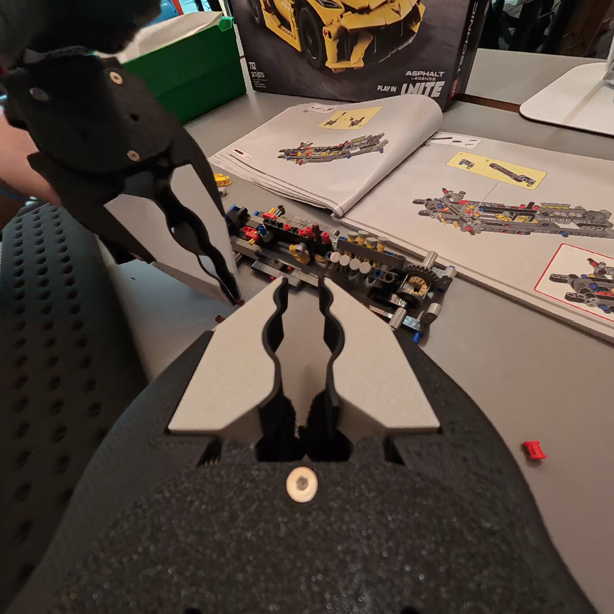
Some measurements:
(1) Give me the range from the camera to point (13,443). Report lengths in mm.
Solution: 170 mm
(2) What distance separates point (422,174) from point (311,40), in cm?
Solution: 30.4 cm
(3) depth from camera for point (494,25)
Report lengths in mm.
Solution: 1661 mm
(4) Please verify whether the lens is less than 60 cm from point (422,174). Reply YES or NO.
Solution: YES
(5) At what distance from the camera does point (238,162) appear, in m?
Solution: 0.371 m
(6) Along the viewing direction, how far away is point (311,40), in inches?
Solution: 15.2 in
